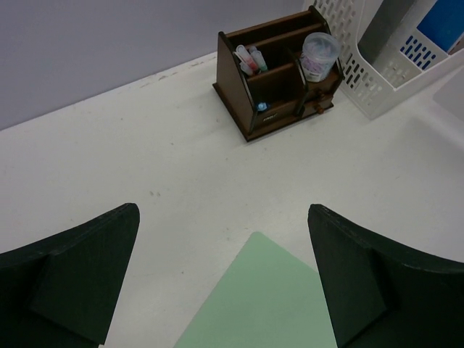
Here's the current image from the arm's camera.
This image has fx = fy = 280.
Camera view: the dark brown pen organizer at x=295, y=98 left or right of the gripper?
Right
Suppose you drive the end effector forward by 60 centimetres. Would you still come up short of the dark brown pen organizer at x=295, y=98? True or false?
False
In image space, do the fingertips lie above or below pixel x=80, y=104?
Below
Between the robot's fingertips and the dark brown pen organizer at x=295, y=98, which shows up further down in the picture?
The robot's fingertips
